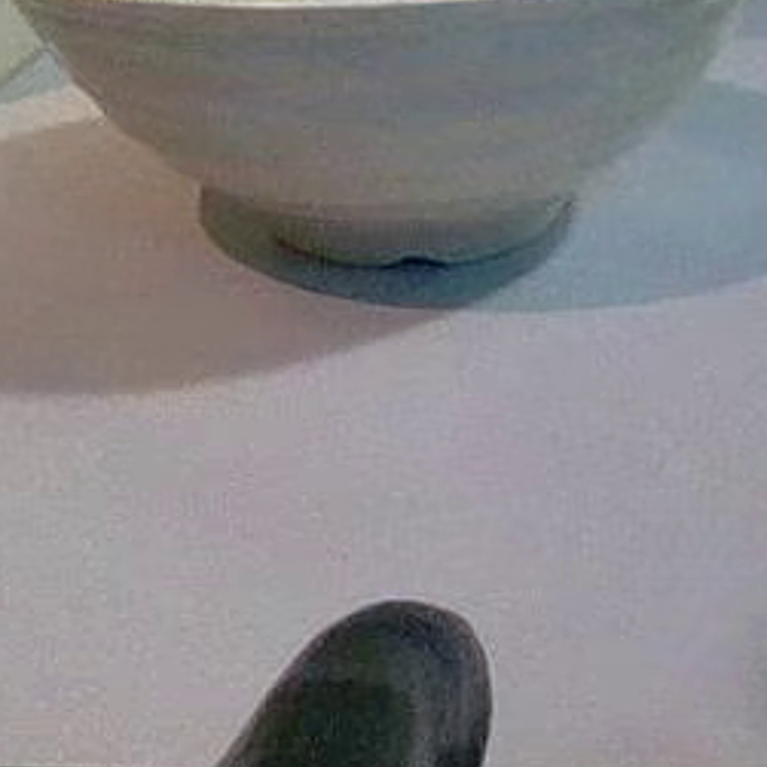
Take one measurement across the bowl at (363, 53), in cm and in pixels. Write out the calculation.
Actual size ~ 12.5 cm
Edges: (53, 53), (713, 53)
Apparent size = 713 - 53 = 660 px
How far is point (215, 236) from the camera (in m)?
0.301
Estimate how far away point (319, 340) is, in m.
0.262
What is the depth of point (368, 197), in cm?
24.2
